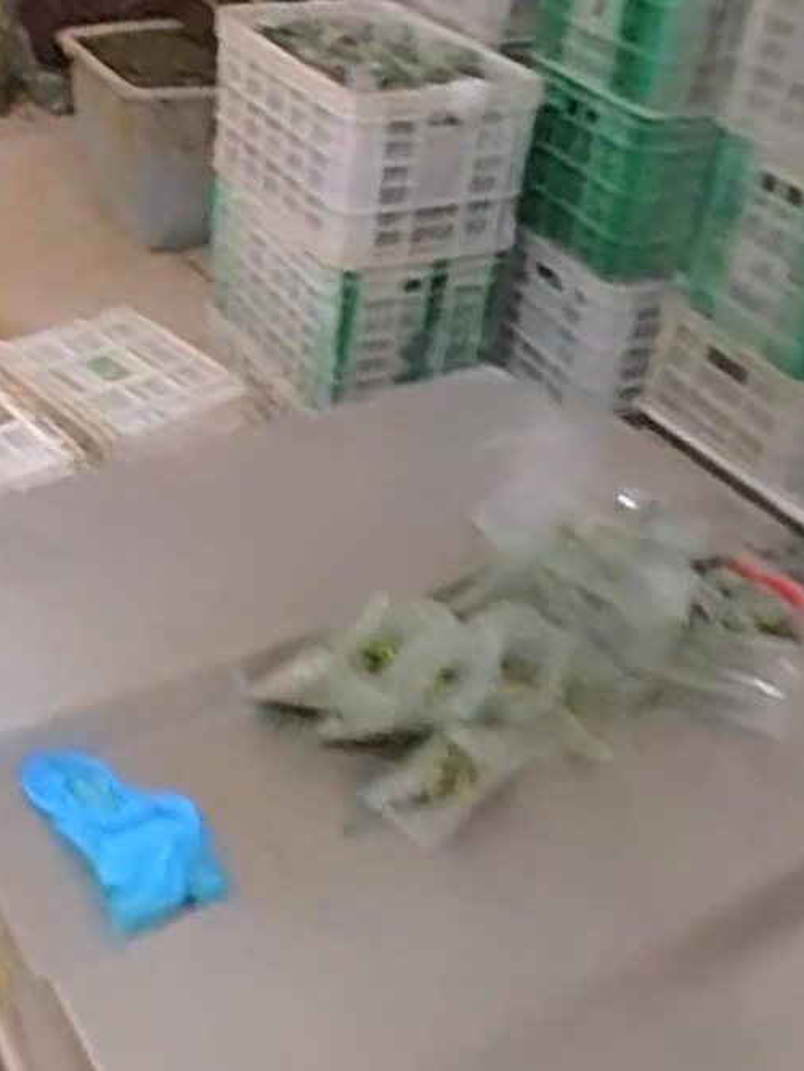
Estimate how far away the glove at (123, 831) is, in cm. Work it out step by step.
Opposite edges: (38, 750), (155, 926)
Actual size ~ 11.9 cm
Apparent size = sqrt((155 - 38)**2 + (926 - 750)**2) = 211 px
Focal length ~ 1280 px
Distance from the camera = focal length * actual size / apparent size = 1280 * 11.9 / 211 = 72.2 cm
